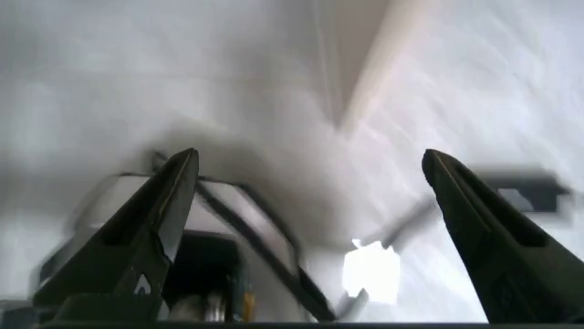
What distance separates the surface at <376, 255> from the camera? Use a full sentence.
The photo places the surface at <376, 255> at a depth of 717 millimetres.
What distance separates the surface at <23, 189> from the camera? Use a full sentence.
The photo places the surface at <23, 189> at a depth of 853 millimetres.
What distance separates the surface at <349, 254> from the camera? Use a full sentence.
The photo places the surface at <349, 254> at a depth of 725 millimetres.
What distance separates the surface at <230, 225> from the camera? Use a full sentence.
The photo places the surface at <230, 225> at a depth of 501 millimetres.
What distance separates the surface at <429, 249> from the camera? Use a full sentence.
The photo places the surface at <429, 249> at a depth of 704 millimetres.
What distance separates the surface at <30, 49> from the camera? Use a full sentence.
The photo places the surface at <30, 49> at a depth of 843 millimetres.
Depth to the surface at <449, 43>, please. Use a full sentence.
The scene depth at the surface at <449, 43> is 726 millimetres.
